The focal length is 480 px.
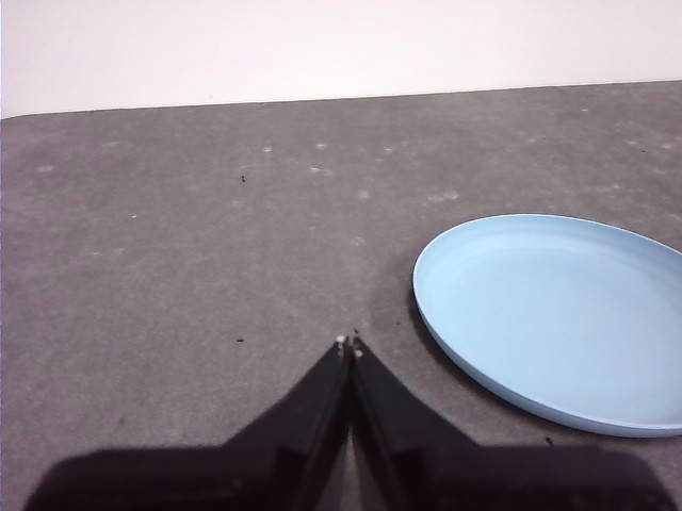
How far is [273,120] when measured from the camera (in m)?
0.661

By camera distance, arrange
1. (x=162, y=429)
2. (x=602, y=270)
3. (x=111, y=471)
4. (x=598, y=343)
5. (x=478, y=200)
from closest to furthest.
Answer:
(x=111, y=471), (x=162, y=429), (x=598, y=343), (x=602, y=270), (x=478, y=200)

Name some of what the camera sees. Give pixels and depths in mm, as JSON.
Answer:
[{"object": "plate", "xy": [554, 313], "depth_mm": 320}]

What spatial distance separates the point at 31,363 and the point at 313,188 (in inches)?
11.16

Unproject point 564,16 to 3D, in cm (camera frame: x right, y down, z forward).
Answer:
(33.2, -37.2, 75.2)

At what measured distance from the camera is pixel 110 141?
1.933ft

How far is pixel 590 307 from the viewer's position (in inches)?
12.83

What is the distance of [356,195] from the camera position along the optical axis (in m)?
0.475

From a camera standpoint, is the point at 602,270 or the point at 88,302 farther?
the point at 602,270

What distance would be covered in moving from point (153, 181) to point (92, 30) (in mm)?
289

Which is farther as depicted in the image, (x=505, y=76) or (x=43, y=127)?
(x=505, y=76)

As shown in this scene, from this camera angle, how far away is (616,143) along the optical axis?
1.955 feet

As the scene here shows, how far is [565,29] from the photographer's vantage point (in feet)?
2.504

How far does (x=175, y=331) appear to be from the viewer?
30.9 cm

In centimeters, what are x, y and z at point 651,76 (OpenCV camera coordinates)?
(52.7, -31.5, 84.6)

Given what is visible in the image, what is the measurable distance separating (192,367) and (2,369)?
10.9 centimetres

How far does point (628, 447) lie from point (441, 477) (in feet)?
0.782

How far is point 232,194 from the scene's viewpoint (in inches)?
18.66
